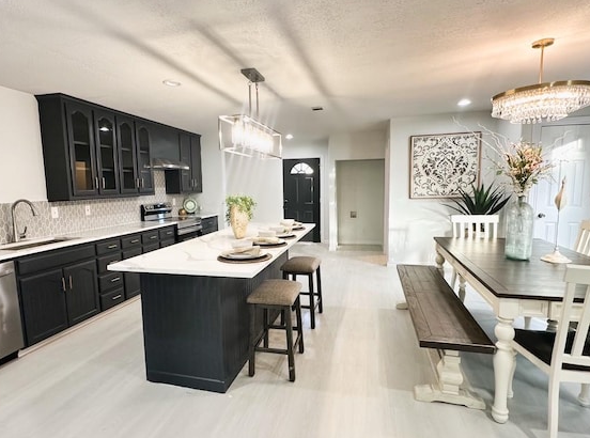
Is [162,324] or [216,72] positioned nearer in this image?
[162,324]

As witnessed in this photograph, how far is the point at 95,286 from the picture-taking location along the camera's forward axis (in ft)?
10.9

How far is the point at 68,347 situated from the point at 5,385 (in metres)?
0.56

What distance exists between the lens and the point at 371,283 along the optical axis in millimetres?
4582

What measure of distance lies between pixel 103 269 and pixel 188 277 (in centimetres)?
186

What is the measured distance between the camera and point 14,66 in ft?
8.36

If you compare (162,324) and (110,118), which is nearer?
(162,324)

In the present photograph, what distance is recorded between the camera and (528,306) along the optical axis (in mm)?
1857

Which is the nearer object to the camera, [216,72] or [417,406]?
[417,406]

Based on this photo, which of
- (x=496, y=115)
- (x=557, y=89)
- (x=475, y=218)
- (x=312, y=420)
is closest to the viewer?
(x=312, y=420)

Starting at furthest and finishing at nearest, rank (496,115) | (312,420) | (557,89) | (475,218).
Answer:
1. (475,218)
2. (496,115)
3. (557,89)
4. (312,420)

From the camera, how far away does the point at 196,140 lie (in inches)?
243

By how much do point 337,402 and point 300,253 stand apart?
14.7 feet

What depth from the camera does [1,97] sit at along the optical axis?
3.02 meters

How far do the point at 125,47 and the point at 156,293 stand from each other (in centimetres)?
174

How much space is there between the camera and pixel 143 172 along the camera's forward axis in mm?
4605

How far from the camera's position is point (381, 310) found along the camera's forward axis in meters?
3.63

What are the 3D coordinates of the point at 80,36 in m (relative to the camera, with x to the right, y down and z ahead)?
(-1.40, -1.19, 2.12)

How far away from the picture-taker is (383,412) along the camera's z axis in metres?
2.01

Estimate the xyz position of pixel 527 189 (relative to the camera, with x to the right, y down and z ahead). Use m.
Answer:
(1.64, -0.21, 2.47)

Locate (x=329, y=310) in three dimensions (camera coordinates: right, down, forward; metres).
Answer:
(0.37, 1.00, 3.63)

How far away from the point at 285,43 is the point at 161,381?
2.54 meters

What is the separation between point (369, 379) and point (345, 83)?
106 inches
